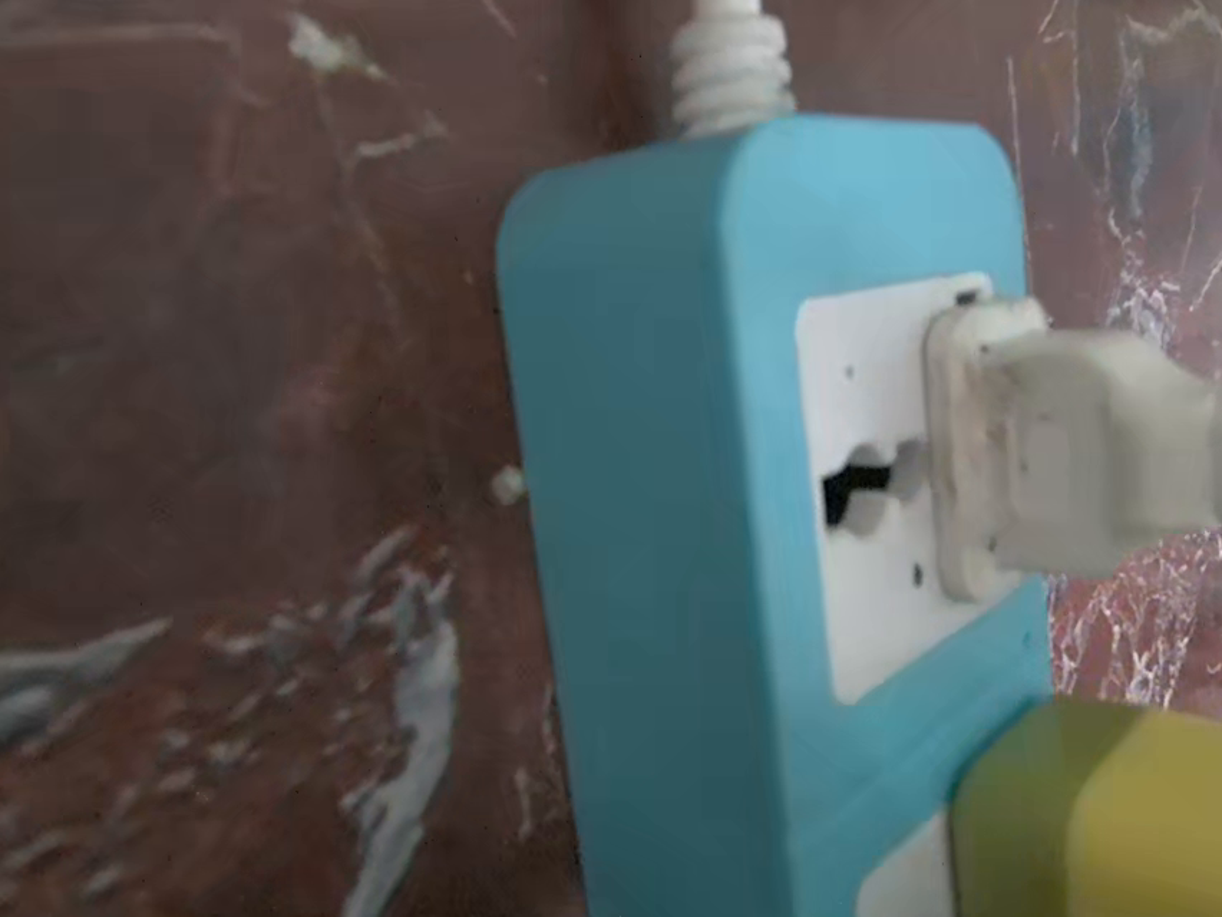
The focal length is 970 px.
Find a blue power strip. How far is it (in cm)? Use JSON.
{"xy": [750, 791], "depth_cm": 8.3}
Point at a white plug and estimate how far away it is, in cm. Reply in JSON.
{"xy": [1095, 451], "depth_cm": 8.8}
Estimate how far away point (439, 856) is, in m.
0.09
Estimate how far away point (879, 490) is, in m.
0.09
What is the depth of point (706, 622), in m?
0.08
